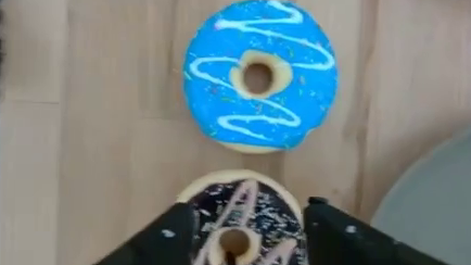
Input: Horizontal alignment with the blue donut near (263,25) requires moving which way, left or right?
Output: From what I can see, right.
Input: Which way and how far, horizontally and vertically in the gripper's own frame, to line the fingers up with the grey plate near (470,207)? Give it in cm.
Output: The in-plane displacement from the gripper axis to the grey plate near (470,207) amounts to 13.6 cm to the right and 4.6 cm down.
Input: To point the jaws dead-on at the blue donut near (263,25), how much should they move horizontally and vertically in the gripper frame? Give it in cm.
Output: Shift 1.4 cm to the right and 5.2 cm up.
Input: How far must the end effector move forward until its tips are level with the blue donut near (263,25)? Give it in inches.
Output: Roughly 3.8 in.
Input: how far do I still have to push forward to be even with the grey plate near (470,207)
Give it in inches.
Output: Approximately 3.2 in.
